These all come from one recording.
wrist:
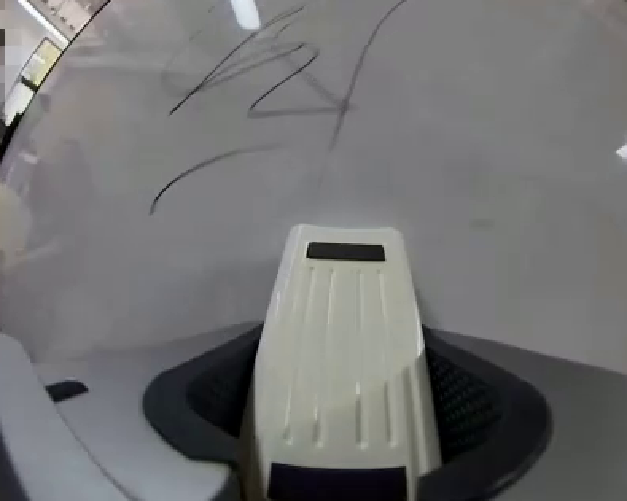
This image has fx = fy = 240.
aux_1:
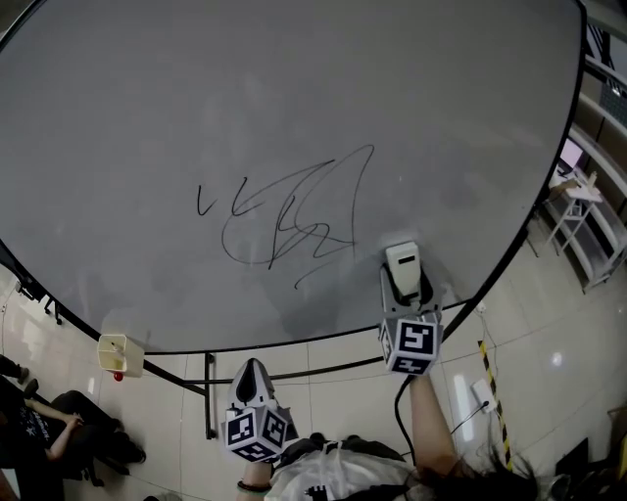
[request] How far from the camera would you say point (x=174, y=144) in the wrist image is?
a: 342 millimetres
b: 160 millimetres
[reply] b: 160 millimetres
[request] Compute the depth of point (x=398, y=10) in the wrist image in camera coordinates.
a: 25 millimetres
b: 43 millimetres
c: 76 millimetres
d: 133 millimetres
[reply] d: 133 millimetres
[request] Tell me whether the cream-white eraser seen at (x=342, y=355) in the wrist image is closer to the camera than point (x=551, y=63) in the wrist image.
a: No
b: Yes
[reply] b: Yes
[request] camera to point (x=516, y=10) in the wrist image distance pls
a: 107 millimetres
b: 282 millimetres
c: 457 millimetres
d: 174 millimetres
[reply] a: 107 millimetres
